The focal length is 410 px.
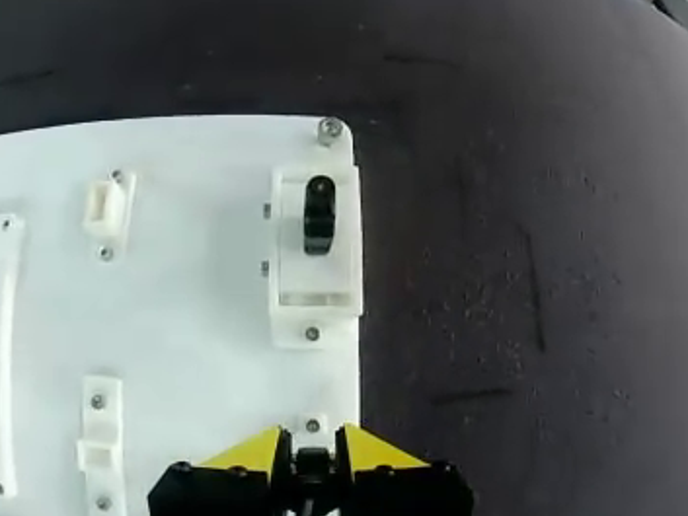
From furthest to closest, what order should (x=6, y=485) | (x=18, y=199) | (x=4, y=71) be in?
(x=4, y=71)
(x=18, y=199)
(x=6, y=485)

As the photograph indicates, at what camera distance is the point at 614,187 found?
19.5 cm

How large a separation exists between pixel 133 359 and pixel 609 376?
210mm

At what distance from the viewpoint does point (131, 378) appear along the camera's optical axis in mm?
129

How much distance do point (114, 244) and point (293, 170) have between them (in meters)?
0.073

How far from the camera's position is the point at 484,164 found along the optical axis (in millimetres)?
181

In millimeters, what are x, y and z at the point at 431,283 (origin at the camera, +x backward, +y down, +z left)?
(-162, 10, -35)

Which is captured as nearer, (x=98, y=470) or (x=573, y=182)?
(x=98, y=470)

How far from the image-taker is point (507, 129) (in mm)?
189

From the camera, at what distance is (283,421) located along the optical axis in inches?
5.27

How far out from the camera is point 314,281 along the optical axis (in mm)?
127

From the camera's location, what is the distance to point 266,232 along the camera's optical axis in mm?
149

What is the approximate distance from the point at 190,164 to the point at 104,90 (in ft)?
0.233

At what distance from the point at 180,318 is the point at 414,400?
0.302 ft

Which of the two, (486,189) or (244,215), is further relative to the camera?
(486,189)

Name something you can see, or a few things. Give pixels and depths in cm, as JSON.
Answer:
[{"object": "board", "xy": [180, 275], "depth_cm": 14.1}, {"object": "USB connector", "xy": [316, 217], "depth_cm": 10.6}]

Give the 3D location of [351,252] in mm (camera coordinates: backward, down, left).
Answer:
(-130, -2, -2)

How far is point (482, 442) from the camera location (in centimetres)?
14.9
